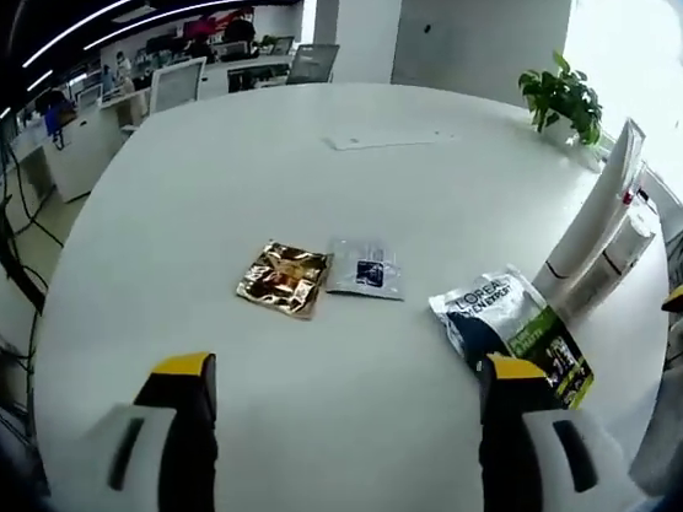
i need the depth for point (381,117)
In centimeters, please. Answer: 50.8 cm or so.
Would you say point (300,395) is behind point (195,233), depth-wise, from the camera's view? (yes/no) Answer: no
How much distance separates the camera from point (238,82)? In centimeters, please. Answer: The camera is 194.6 cm from point (238,82).
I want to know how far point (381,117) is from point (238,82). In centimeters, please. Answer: My estimate is 225.5 cm.
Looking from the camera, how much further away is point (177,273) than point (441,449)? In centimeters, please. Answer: Roughly 8.3 cm.
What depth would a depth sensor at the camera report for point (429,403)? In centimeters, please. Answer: Somewhere near 14.2 cm.
